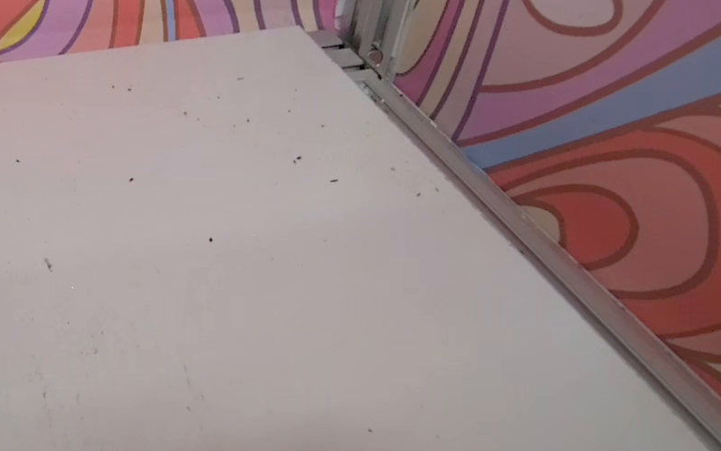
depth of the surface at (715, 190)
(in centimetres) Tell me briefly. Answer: The camera is 33.7 centimeters from the surface at (715, 190).
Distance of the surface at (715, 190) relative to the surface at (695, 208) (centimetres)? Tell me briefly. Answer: roughly 1.2 centimeters
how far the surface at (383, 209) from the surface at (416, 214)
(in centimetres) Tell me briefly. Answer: It comes to 1.5 centimeters.
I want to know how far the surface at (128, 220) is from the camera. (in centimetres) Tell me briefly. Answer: Somewhere near 27.1 centimeters.
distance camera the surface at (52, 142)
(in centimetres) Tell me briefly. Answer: The depth is 29.9 centimeters.
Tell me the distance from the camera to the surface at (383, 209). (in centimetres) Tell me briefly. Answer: Roughly 32.0 centimeters.
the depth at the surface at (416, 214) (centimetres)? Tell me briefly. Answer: Somewhere near 32.2 centimeters.
